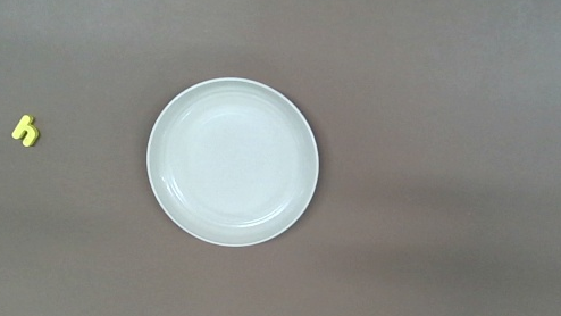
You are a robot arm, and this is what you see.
Could you tell me the width of the beige plate at (233, 161)? 20 centimetres
